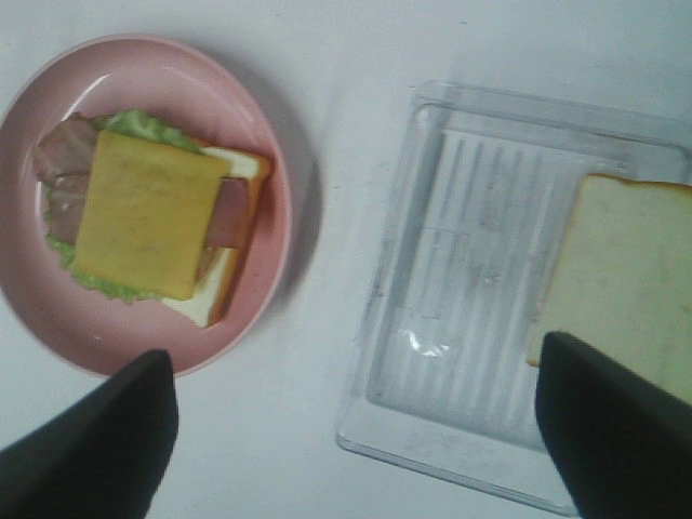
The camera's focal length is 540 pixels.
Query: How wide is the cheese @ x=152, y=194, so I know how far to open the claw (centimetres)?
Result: Approximately 7.6 cm.
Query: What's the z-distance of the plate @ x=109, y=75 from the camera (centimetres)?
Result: Its depth is about 34.4 cm.
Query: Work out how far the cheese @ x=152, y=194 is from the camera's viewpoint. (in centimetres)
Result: 31.9 cm, roughly.
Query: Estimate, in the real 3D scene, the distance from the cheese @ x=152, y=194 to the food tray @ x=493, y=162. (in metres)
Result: approx 0.199 m
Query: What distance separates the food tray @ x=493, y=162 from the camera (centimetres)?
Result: It's about 31.2 cm away.
